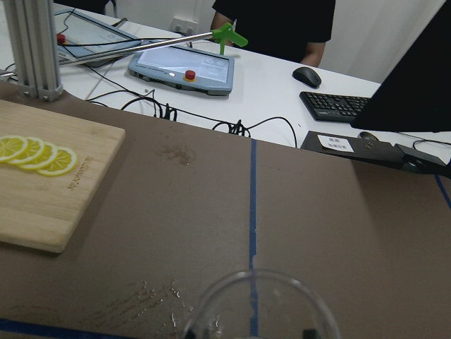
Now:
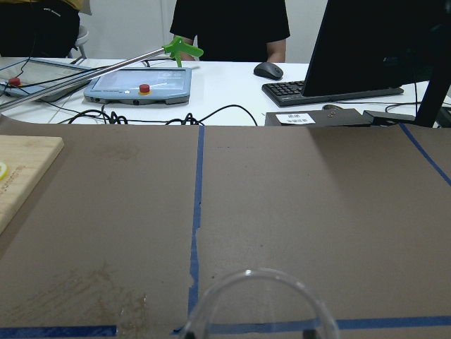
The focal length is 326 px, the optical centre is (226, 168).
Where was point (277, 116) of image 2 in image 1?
[319, 137]
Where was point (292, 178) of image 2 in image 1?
[337, 216]
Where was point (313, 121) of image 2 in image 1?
[352, 149]
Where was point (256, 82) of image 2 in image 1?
[293, 87]
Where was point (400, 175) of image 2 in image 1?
[432, 231]
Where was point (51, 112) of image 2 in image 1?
[93, 80]
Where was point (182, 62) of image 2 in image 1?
[224, 48]
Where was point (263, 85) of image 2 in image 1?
[302, 93]
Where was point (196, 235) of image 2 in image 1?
[253, 263]
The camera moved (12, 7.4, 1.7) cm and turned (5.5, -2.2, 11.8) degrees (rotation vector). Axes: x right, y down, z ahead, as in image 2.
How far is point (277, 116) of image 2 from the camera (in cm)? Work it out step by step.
In image 1: (319, 137)
Lens distortion: small
Without the rotation = (319, 137) rotated by (-5.5, 2.2, -11.8) degrees = (327, 148)
Parallax in x = 327 − 277 = 50 px
Pixels from centre = 327 − 226 = 101 px
Depth = (focal length × move right − pixels from centre × move ahead) ÷ parallax = (326 × 12 − 101 × 1.7) ÷ 50 = (3912 − 171.7) ÷ 50 = 3740.3 ÷ 50 = 74.8 cm
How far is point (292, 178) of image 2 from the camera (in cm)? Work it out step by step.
In image 1: (337, 216)
Lens distortion: small
Without the rotation = (337, 216) rotated by (-5.5, 2.2, -11.8) degrees = (364, 223)
Parallax in x = 364 − 292 = 72 px
Pixels from centre = 364 − 226 = 138 px
Depth = (focal length × move right − pixels from centre × move ahead) ÷ parallax = (326 × 12 − 138 × 1.7) ÷ 72 = (3912 − 234.6) ÷ 72 = 3677.4 ÷ 72 = 51.1 cm
